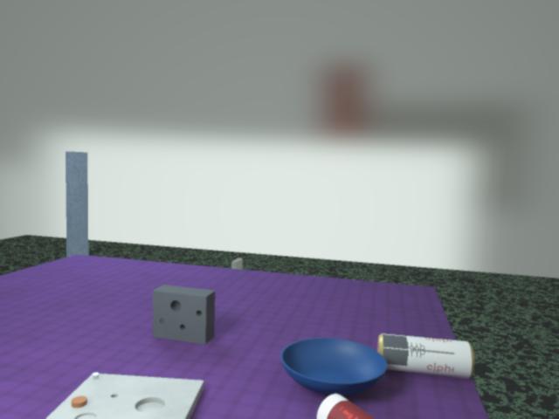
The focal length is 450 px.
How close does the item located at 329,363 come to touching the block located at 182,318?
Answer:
157 millimeters
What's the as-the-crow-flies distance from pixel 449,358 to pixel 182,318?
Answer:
428 millimeters
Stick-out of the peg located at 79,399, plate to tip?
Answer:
6 millimeters
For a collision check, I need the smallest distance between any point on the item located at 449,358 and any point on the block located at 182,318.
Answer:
282 millimeters
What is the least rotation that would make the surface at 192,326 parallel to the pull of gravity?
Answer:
0°
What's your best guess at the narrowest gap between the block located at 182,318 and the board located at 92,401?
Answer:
145 millimeters
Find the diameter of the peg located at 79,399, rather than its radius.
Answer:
17 millimeters
